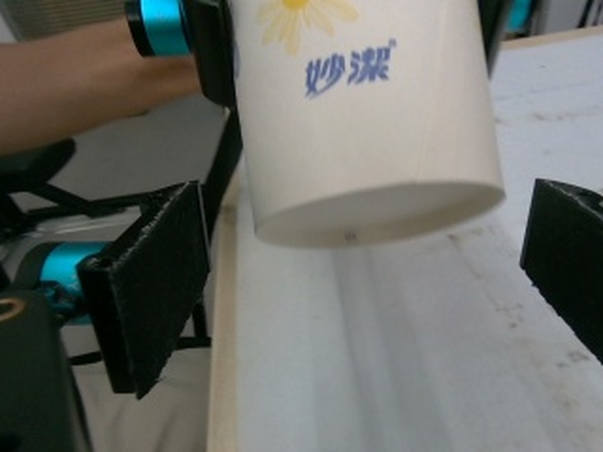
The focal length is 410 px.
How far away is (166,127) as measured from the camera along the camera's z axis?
2.06m

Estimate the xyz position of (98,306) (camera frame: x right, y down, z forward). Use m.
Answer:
(-0.034, 0.013, 0.071)

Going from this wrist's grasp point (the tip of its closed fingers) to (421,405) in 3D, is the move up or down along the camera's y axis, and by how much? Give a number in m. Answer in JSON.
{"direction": "down", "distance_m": 0.074}

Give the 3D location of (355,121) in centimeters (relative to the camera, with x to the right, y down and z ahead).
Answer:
(1.1, -2.1, 8.1)

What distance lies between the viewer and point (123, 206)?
1512 mm

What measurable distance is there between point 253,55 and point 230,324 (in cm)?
17.2

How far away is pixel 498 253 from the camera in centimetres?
24.2

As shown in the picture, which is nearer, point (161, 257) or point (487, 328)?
point (161, 257)

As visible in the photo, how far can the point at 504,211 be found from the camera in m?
0.27

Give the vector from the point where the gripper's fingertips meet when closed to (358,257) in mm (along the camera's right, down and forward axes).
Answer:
(19, 13, 148)

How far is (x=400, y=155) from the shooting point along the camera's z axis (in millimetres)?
79

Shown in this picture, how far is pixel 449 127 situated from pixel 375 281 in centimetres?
17.5

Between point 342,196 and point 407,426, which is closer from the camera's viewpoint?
point 342,196

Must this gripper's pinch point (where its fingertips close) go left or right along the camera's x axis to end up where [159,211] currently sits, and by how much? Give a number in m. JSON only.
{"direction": "left", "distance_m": 0.047}

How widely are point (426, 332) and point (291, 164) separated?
15.5 cm

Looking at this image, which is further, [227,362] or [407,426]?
[227,362]

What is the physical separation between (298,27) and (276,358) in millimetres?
171

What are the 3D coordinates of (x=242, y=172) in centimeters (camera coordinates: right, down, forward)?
(-5.2, -4.8, 37.1)

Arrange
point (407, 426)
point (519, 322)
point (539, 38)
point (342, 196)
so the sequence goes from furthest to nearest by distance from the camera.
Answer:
1. point (539, 38)
2. point (519, 322)
3. point (407, 426)
4. point (342, 196)

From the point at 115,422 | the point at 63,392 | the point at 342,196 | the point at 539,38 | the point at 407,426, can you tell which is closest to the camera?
the point at 63,392

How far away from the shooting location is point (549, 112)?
0.37m

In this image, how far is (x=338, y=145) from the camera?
8.2cm

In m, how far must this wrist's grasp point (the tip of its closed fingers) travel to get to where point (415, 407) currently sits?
0.11

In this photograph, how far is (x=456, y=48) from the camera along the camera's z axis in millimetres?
79

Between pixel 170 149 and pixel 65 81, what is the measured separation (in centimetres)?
163.2

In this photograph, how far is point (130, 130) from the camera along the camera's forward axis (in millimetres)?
2094
